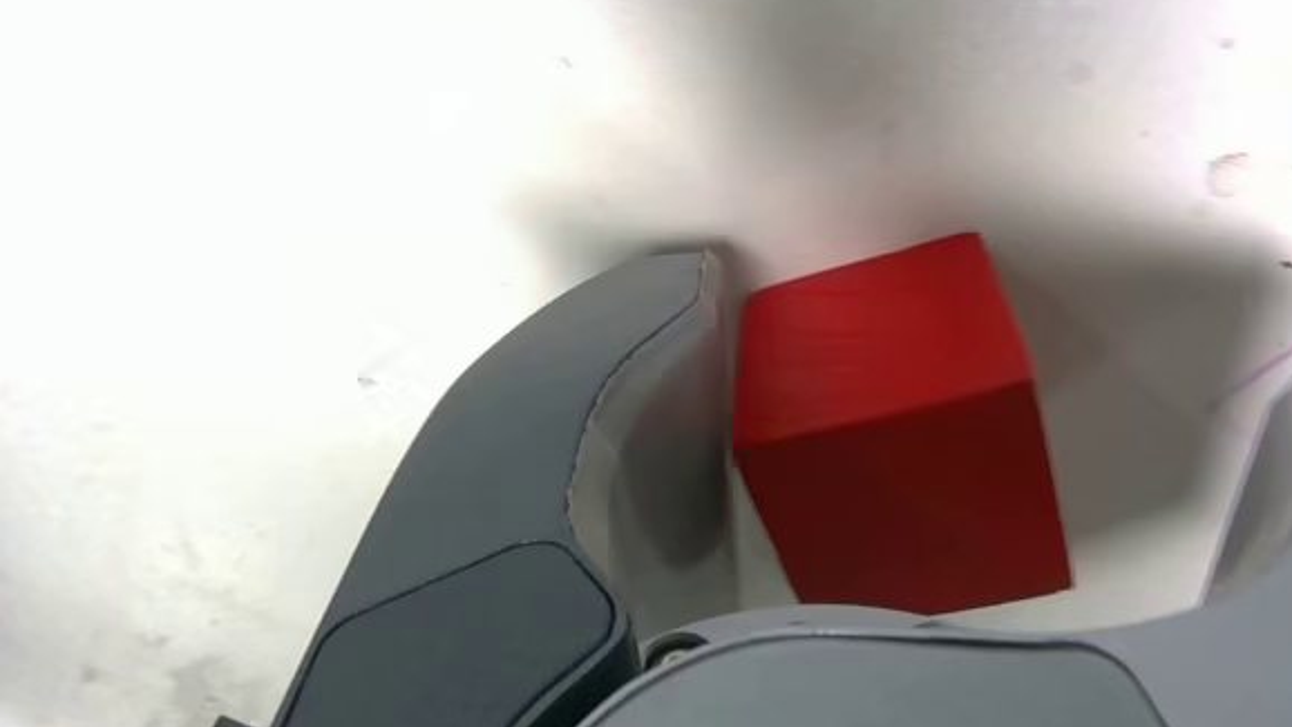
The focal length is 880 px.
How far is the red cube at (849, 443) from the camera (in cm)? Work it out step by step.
Physical size ≈ 3.8 cm
Opposite edges: (737, 465), (1038, 408)
Size in the image = sqrt((1038 - 737)^2 + (465 - 408)^2) = 306 px
Distance from the camera = focal length * physical size / size in the image = 880 * 3.8 / 306 = 10.9 cm
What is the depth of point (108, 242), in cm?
15.2
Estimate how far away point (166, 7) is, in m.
0.129
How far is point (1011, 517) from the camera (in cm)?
11.6
